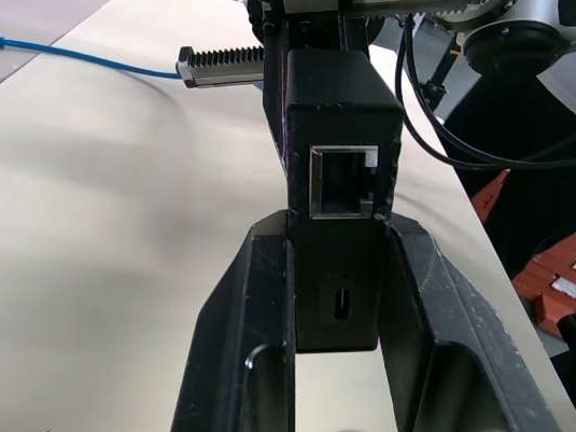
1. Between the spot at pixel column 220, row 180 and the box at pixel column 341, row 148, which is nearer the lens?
The box at pixel column 341, row 148 is nearer.
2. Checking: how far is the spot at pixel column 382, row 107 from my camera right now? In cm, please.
Around 7.6cm.
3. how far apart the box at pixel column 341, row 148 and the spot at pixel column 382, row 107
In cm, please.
About 1.0cm, straight-line.
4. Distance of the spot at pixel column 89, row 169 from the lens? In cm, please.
Close to 26.6cm.
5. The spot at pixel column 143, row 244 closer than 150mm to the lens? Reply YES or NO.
NO
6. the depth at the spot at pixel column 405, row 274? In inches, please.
I'd say 2.8in.
